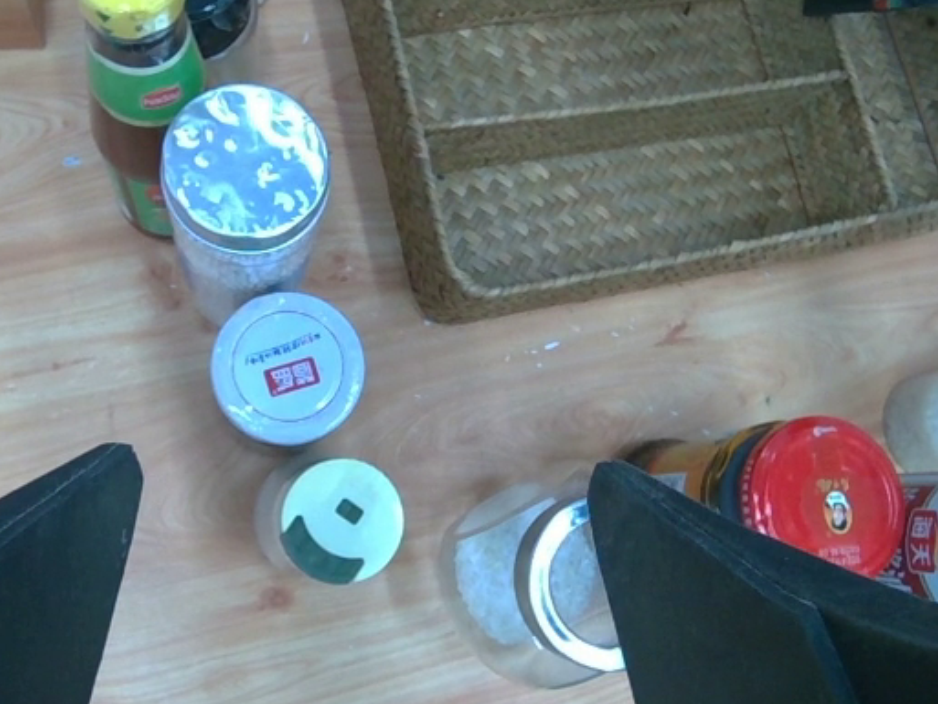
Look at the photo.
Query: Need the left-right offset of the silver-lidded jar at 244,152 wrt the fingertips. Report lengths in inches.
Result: 1.7 in to the left
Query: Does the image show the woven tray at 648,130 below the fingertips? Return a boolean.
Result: false
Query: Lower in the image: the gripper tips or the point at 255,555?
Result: the point at 255,555
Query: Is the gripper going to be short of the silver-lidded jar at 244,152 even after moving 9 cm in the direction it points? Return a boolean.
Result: true
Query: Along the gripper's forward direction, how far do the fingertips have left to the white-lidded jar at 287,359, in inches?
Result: 4.8 in
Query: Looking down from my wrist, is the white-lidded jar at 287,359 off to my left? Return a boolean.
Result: true
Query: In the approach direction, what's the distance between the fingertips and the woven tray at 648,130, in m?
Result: 0.303 m
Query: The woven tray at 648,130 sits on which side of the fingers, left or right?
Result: right
